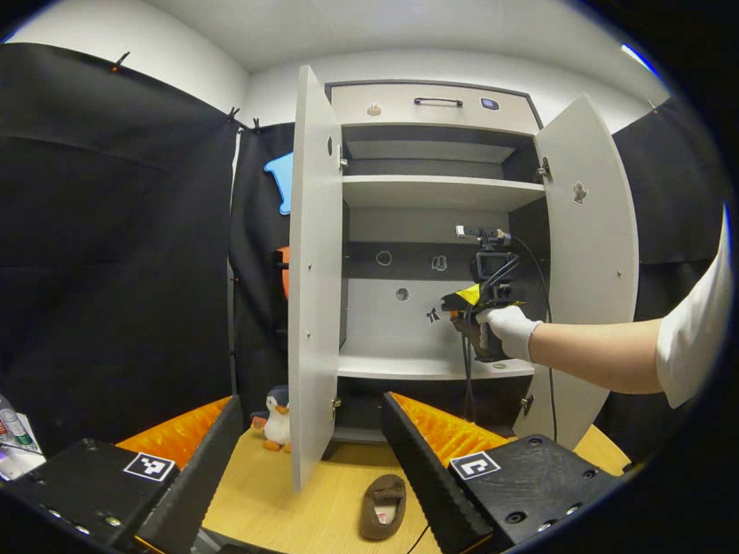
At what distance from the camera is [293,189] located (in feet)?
1.023

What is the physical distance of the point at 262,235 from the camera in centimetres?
110.9

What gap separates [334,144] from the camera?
0.483m

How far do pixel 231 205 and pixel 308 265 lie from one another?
95.5 cm

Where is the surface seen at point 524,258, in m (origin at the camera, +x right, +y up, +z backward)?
(0.418, 0.054, -0.676)

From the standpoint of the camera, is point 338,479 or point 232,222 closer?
point 338,479

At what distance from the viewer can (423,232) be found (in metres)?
0.814

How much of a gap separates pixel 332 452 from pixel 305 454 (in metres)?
0.354

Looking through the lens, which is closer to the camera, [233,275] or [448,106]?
[448,106]

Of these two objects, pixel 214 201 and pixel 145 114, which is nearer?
pixel 145 114

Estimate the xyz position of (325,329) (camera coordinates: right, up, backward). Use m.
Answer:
(-0.068, -0.093, -0.431)

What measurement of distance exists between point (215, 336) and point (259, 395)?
392mm

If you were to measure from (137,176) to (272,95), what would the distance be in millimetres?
1385

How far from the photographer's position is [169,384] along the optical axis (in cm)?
75.2

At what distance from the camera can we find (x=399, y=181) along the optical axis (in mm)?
556

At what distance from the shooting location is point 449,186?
0.578m

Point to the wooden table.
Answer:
[273, 507]

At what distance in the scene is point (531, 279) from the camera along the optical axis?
0.634m
